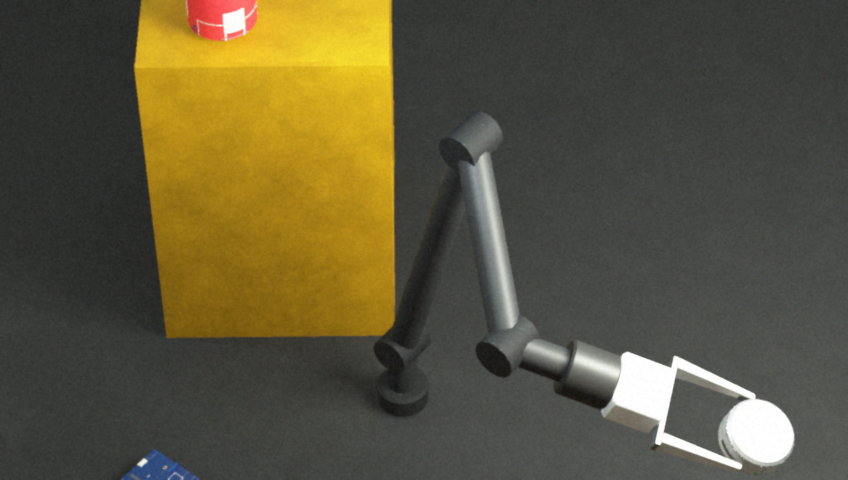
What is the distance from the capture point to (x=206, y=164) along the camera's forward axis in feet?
10.823

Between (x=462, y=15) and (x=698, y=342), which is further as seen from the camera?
(x=462, y=15)

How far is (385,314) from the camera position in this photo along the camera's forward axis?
351.5cm

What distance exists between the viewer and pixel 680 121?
3.829 m

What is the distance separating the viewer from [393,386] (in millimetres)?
3428

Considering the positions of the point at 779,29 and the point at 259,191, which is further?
the point at 779,29

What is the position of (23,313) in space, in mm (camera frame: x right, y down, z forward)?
(-555, 102, 3578)

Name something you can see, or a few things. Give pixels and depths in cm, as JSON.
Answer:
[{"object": "can", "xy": [756, 436], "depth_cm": 300.5}]

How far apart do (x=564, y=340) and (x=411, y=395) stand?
0.808ft

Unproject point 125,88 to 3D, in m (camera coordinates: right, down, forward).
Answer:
(-0.449, -0.228, 3.884)

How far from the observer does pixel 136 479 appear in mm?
3346

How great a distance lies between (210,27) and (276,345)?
1.776 feet

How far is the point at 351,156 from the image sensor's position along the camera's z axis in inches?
129.56

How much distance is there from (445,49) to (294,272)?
626 millimetres

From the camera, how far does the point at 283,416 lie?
11.323 ft

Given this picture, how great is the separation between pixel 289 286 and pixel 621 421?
0.646 metres

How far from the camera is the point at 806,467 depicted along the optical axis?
11.116 ft

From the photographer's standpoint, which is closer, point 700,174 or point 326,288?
point 326,288
